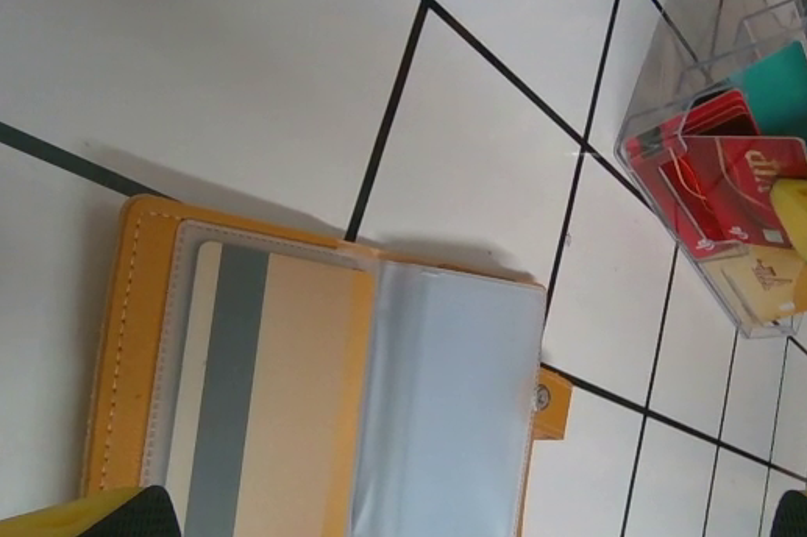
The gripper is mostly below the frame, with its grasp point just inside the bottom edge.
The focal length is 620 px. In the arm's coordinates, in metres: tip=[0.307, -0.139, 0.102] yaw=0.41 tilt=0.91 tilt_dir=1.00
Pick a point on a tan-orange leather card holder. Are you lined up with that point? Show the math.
Tan-orange leather card holder: at (141, 431)
Spot straight below the gripper: (230, 435)
Error right in the image ≈ -0.020 m
Error up in the image ≈ 0.003 m
Image right, in the arm's axes = (cos(yaw), sin(yaw)) = (cos(0.41), sin(0.41)) = (0.917, 0.399)
Image up, in the arm's axes = (-sin(yaw), cos(yaw)) = (-0.399, 0.917)
Move = error right × image right + error up × image up = -0.020 × (0.917, 0.399) + 0.003 × (-0.399, 0.917) = (-0.020, -0.005) m
New position = tip + move = (0.307, -0.139) + (-0.020, -0.005) = (0.287, -0.144) m
Distance to move = √((-0.020)² + (-0.005)²) = 0.021 m
Lined up (within 0.02 m)? 0.021 ≥ 0.02, so no
